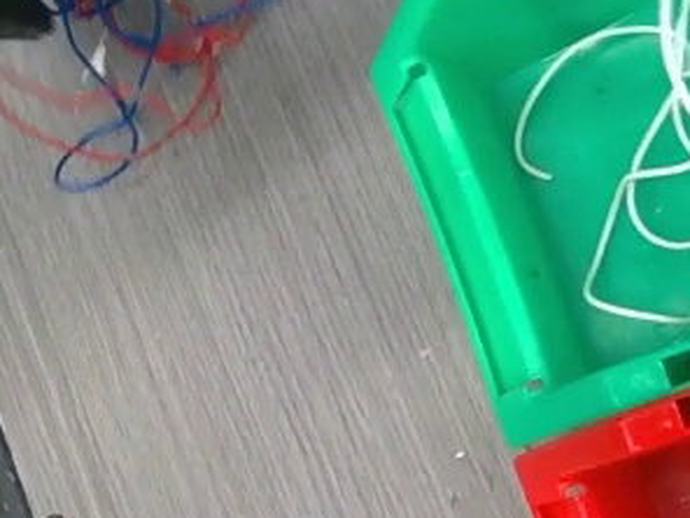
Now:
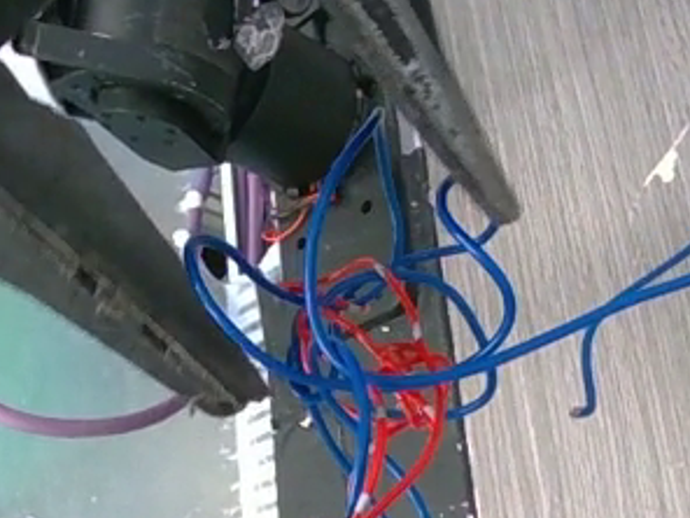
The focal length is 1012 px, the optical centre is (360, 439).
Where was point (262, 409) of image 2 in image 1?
out of view
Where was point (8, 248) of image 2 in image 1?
moved
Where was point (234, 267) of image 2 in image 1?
out of view
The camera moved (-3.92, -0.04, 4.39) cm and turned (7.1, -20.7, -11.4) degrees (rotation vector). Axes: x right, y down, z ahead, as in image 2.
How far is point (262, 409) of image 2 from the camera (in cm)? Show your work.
Same point in image 1: out of view, so can't triangulate
Depth by eye ≈ 46.9 cm
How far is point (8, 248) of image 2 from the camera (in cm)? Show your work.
Same point in image 1: it moved, so can't triangulate
Depth by eye ≈ 13.7 cm
